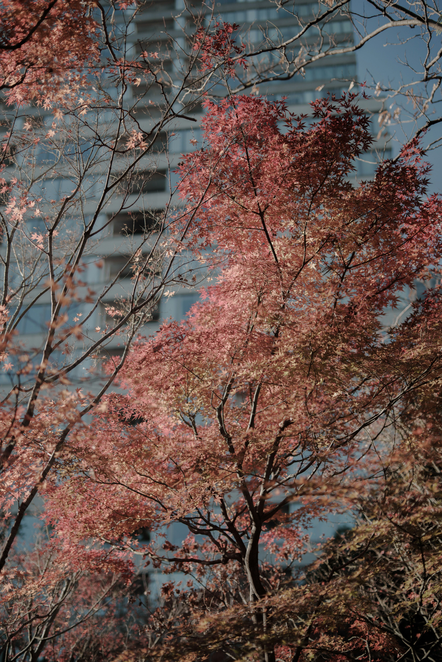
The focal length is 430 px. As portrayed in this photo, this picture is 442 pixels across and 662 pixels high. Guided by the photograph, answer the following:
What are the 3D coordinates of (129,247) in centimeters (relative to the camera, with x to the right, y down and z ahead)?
(-187, -170, 873)

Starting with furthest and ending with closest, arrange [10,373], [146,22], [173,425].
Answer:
1. [146,22]
2. [173,425]
3. [10,373]

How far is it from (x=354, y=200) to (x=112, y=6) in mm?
3652

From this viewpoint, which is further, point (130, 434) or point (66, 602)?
point (66, 602)

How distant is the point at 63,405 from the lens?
14.4ft

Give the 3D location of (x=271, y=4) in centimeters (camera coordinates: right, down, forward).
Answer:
(433, -2787, 3644)

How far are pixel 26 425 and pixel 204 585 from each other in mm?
7816

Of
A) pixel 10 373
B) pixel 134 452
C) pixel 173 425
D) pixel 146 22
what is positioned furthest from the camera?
pixel 146 22

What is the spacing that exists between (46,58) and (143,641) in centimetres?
1408

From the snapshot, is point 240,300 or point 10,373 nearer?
point 10,373

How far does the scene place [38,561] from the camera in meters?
10.8

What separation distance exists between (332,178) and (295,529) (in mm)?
7381

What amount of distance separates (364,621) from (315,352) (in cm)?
426

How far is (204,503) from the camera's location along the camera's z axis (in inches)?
241

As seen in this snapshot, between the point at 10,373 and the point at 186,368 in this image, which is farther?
the point at 186,368

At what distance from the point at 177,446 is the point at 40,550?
26.8ft

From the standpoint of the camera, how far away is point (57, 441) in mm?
4926

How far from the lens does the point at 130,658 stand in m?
4.16

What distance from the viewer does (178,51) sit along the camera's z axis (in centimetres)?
2595

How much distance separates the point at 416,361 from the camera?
5273 millimetres

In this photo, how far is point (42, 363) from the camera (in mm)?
4102

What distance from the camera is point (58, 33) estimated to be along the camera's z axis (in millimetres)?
4566

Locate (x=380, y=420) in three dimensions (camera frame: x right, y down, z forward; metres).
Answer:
(4.42, 2.49, 11.82)
